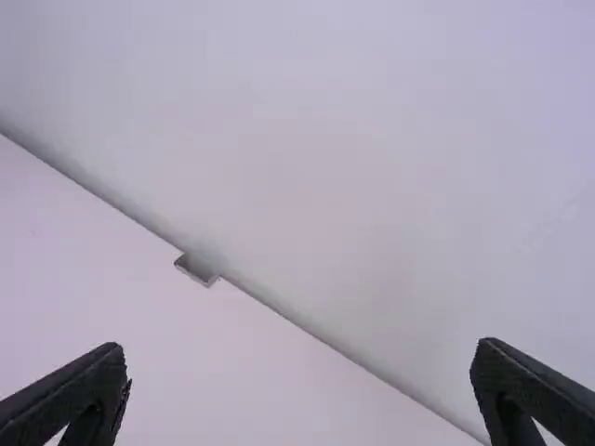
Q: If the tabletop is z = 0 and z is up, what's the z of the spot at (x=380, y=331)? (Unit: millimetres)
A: Around 62 millimeters
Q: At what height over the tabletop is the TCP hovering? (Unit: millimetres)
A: Around 344 millimeters
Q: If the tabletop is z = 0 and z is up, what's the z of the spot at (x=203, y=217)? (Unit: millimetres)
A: Around 61 millimeters
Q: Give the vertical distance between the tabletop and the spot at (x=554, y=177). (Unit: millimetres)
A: Around 351 millimeters
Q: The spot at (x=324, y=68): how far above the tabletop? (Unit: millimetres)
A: Around 328 millimeters
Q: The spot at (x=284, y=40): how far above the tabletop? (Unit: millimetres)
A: Around 332 millimeters
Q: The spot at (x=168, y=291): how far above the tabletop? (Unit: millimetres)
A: Around 0 millimeters
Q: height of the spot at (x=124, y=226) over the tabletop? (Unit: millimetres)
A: Around 0 millimeters
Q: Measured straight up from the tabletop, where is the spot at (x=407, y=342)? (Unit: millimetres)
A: Around 72 millimeters
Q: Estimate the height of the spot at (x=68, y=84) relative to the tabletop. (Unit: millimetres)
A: Around 133 millimeters
